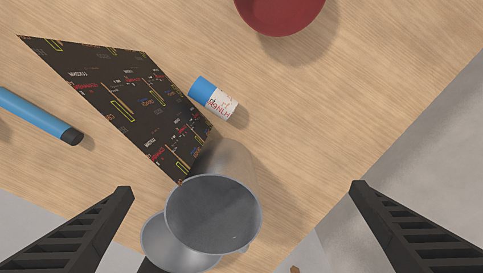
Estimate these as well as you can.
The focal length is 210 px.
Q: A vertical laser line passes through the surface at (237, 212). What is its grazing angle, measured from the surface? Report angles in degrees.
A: 3 degrees
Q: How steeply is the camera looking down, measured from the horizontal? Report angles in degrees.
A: 71 degrees
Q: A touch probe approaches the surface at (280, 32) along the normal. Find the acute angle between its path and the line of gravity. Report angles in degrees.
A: 66 degrees
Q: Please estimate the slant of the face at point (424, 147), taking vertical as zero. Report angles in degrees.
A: 0 degrees
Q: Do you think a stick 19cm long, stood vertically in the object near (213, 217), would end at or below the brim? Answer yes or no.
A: No
